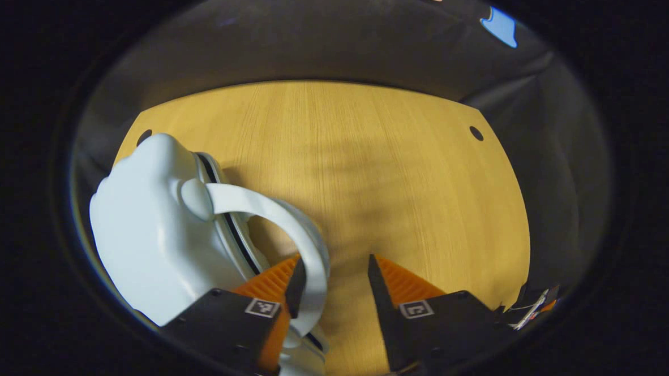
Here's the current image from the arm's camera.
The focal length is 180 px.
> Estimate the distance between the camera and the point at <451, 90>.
About 37.5 cm.
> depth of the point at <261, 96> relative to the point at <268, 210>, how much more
About 18.0 cm.
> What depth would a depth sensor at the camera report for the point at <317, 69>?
About 30.8 cm.
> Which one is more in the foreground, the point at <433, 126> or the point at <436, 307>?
The point at <436, 307>.
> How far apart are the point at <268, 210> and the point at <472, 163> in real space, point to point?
About 47.4 cm.
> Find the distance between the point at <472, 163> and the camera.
About 36.1 cm.
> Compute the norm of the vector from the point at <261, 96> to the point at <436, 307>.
About 41.7 cm.
